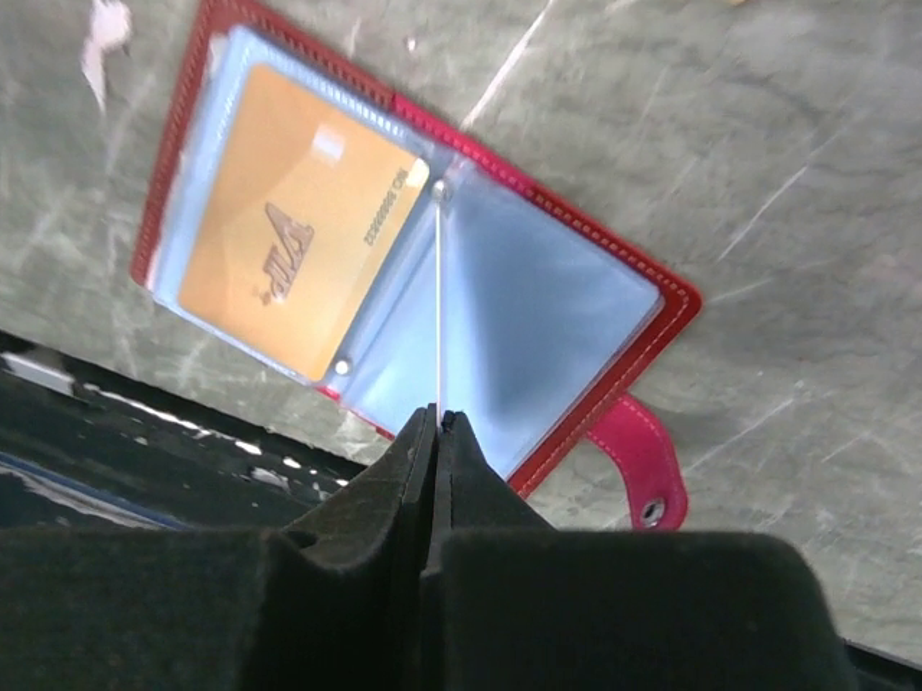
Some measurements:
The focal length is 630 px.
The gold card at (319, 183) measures 53 millimeters across.
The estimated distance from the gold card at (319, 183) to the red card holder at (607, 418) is 114 millimeters.
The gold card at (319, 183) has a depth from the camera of 175 millimeters.
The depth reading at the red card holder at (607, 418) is 202 millimeters.
